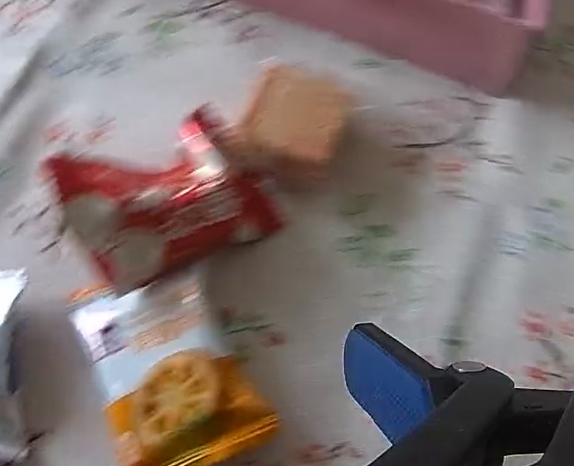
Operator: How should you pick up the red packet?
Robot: Pinch it gently so the wrapper and its contents aren't crushed.
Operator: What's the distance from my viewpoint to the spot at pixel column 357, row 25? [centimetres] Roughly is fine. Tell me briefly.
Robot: Roughly 25cm from the viewpoint.
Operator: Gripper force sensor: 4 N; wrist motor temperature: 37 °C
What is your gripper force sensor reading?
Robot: It reads 4 N.
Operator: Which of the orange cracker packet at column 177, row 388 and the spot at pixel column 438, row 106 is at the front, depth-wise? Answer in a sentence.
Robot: The orange cracker packet at column 177, row 388 is closer to the camera.
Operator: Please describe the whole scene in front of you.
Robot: A pale cloth with a floral pattern covers the surface, and a red packet, a white and orange packet and a tan block lie on it. Part of a pink object shows at the top, and something silvery is cut off at the left edge. One of my gripper fingers, black with a blue pad, reaches in from the lower right.
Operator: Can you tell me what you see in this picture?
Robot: I see a few snack-style packets and a tan block on a floral cloth, with part of my gripper in view.
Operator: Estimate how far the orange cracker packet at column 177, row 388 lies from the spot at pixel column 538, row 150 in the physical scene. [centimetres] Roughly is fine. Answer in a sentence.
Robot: My estimate is 17cm.
